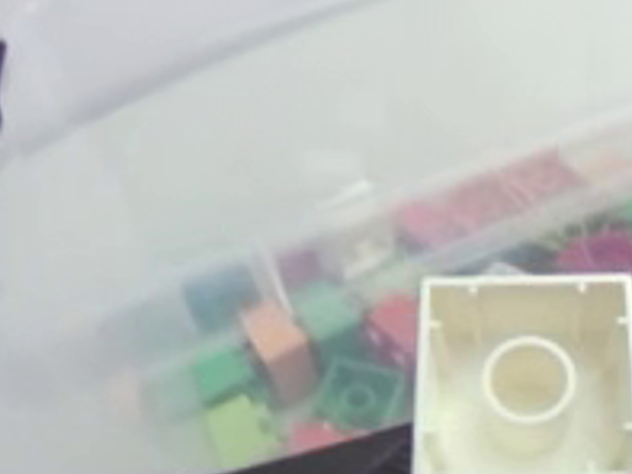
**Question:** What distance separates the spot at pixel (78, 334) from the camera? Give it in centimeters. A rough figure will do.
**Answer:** 13 cm

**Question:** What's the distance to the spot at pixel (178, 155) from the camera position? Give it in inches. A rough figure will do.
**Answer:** 11 in

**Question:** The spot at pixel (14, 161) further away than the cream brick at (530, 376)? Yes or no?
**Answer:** yes

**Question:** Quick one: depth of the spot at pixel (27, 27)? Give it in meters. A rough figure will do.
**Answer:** 0.25 m

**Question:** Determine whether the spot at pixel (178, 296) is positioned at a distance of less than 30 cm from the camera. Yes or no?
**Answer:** yes

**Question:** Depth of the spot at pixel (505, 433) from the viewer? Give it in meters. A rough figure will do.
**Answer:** 0.09 m

